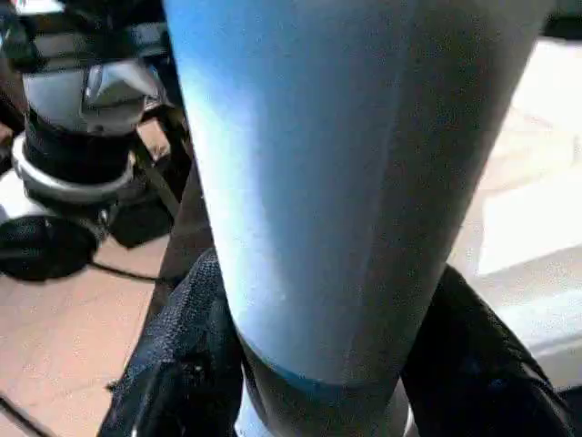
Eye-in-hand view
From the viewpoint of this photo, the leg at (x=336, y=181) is 4.4 centimeters away.
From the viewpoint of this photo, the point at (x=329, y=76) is 3.7 centimeters away.
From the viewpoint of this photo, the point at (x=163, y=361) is 6.1 centimeters away.
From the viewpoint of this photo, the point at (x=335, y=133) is 4.1 centimeters away.
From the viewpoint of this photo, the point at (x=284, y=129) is 4.2 centimeters away.
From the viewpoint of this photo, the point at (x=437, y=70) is 3.7 centimeters away.
